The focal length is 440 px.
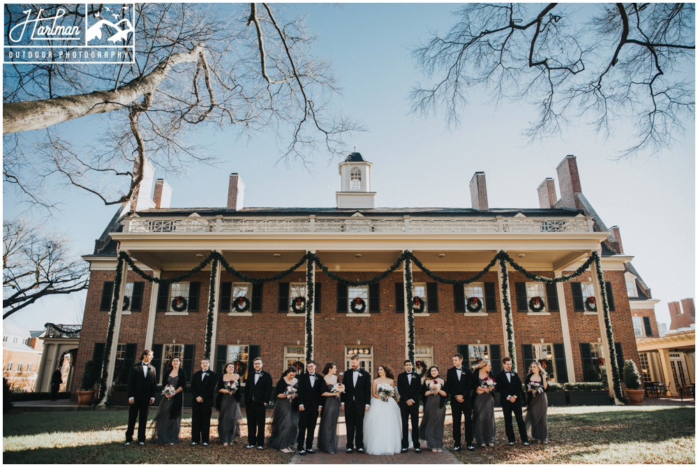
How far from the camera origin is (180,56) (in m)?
7.83

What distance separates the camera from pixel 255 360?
8.09m

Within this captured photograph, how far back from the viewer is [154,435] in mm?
7934

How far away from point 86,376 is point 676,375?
2866 cm

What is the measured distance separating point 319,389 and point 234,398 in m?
1.66

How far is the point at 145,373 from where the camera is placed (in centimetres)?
806

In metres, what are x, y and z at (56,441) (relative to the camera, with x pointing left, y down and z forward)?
(5.27, 3.75, 7.86)

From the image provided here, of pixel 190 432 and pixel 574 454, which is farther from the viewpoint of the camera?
pixel 190 432

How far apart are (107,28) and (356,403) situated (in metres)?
7.82

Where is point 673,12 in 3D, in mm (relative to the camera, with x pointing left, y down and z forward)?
(-5038, -3428, 6781)

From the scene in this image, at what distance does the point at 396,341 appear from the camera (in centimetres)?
1873

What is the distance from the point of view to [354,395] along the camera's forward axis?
7.72 m

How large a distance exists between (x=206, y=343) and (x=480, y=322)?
447 inches

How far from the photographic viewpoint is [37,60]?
23.7ft

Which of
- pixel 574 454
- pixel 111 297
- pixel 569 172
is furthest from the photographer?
pixel 569 172

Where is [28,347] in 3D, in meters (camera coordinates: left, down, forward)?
(38.82, 13.85, 52.81)

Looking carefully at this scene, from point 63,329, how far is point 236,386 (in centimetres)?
2246

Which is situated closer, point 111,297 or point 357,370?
point 357,370

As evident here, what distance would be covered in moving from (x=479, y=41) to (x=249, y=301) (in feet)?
49.2

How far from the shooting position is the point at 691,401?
690 inches

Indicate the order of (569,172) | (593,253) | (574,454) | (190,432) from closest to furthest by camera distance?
(574,454) < (190,432) < (593,253) < (569,172)

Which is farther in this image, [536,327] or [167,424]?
[536,327]

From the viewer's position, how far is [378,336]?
18.8 meters
